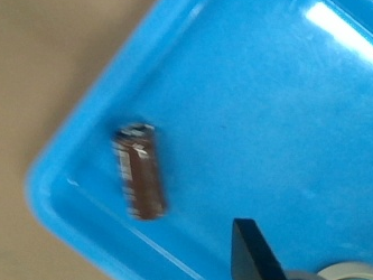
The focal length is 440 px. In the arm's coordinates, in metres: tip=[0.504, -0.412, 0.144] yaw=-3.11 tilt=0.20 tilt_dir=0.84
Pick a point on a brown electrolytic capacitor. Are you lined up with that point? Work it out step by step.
Brown electrolytic capacitor: at (139, 169)
Spot straight below the gripper: (143, 124)
Error right in the picture ≈ -0.001 m
Error up in the picture ≈ -0.024 m
Picture right, in the arm's axes = (cos(yaw), sin(yaw)) = (cos(-3.11), sin(-3.11)) = (-1.000, -0.032)
Picture up, in the arm's axes = (-sin(yaw), cos(yaw)) = (0.032, -1.000)
Move = error right × picture right + error up × picture up = -0.001 × (-1.000, -0.032) + (-0.024) × (0.032, -1.000) = (0.000, 0.024) m
Goal = tip + move = (0.504, -0.412) + (0.000, 0.024) = (0.504, -0.388) m
Distance to move = √(0.000² + 0.024²) = 0.024 m
Lined up (within 0.02 m)? 0.024 ≥ 0.02, so no
